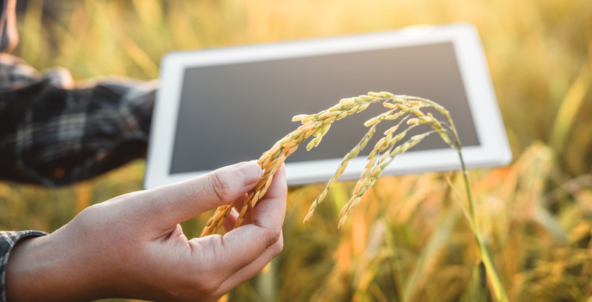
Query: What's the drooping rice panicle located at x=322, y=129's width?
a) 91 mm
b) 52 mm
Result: b
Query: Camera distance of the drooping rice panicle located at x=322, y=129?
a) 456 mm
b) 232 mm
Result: b
